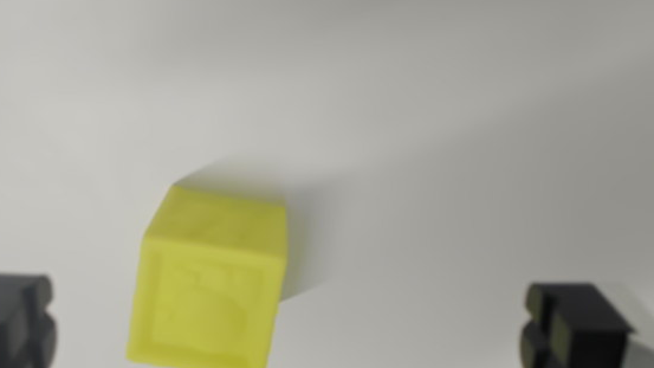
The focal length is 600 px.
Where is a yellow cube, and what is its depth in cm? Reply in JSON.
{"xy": [212, 249], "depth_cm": 22.4}
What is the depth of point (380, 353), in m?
0.296
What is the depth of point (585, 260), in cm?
28.3
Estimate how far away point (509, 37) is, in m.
0.256
